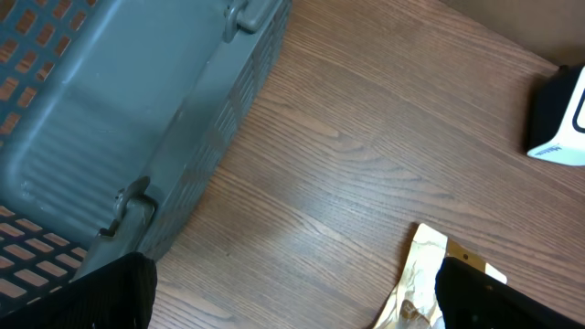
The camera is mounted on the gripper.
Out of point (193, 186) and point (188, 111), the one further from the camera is point (193, 186).
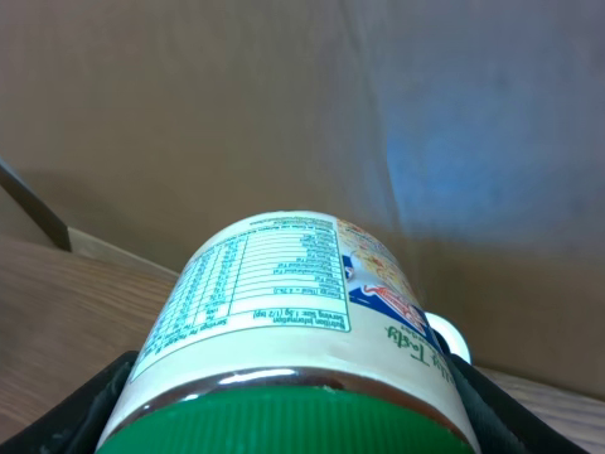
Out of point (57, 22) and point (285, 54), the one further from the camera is point (57, 22).
